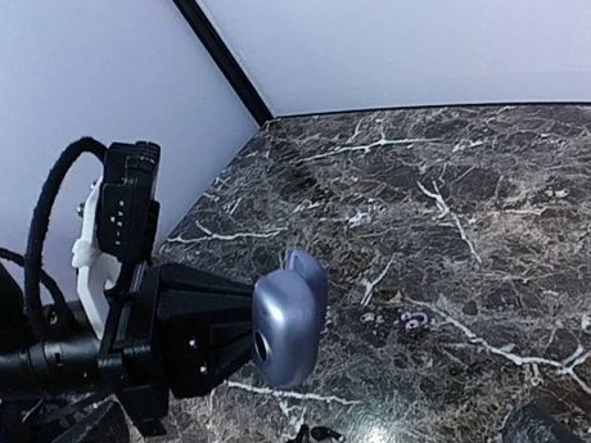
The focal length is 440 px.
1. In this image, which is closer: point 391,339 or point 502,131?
Point 391,339.
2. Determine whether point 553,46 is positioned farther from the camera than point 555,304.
Yes.
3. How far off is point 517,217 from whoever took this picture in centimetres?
About 44.1cm.
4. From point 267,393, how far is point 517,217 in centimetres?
About 33.4cm.
